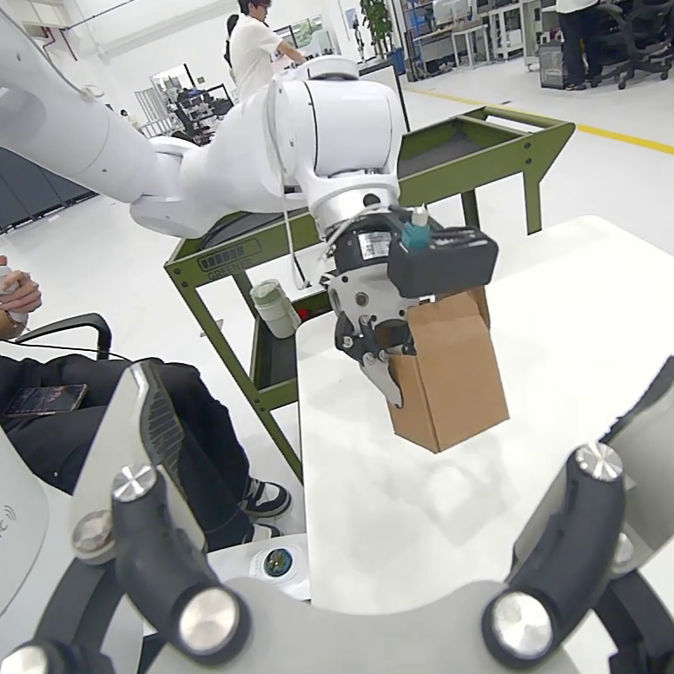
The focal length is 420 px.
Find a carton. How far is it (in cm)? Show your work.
Pixel: (451, 383)
Edges: (396, 382), (496, 362)
Apparent size = √((496 - 396)² + (382 - 362)²) = 102 px
Real size ≈ 8.5 cm
Depth = focal length · real size / apparent size = 420 · 8.5 / 102 = 35.0 cm
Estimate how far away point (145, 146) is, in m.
0.435
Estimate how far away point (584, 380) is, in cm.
48.6
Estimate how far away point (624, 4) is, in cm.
342.9
